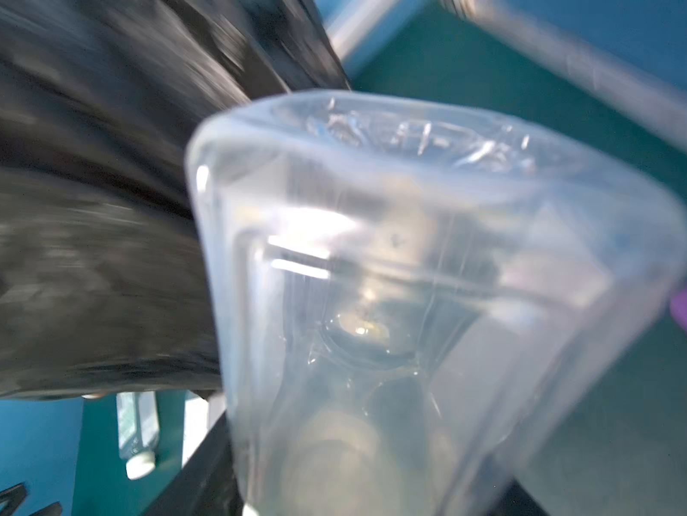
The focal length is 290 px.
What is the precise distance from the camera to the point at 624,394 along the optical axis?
233 mm

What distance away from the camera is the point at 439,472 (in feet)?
0.23

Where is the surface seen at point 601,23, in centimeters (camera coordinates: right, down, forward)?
(26.1, -22.3, 29.4)

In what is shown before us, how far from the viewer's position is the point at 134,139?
177 millimetres

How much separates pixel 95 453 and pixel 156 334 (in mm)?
655

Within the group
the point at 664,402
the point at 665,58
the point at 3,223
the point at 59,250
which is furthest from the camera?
the point at 665,58

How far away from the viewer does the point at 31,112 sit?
0.13 metres

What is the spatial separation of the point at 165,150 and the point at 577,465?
374 mm

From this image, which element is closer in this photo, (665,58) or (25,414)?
(665,58)

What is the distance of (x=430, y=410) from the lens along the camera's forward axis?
175 millimetres

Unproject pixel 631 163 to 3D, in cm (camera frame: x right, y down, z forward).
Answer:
(24.8, -7.7, 25.9)

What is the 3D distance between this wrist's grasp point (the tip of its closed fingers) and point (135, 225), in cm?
15.7

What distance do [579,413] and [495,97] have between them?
30.0 cm

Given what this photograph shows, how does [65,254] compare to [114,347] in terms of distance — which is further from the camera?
[114,347]

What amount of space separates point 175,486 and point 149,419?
0.61 meters

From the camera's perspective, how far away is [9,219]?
0.452 ft

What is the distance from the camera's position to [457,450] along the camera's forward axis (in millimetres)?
85

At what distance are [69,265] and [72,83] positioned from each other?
0.10 meters

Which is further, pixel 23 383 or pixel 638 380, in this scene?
pixel 638 380

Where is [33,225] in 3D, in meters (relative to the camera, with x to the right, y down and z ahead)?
(-0.166, -0.016, 0.145)

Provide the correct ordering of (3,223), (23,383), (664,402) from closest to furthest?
(3,223)
(23,383)
(664,402)

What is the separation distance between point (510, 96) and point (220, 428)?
0.39 m

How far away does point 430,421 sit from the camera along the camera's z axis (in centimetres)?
15.5

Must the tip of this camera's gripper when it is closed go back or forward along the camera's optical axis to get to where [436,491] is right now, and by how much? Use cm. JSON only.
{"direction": "back", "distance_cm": 2.8}

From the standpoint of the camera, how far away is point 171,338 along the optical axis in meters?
0.24

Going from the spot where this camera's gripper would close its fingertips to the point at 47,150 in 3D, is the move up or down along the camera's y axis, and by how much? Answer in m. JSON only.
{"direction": "up", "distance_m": 0.097}

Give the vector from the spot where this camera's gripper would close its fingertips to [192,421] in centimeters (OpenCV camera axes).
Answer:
(-21.2, 17.3, 32.2)
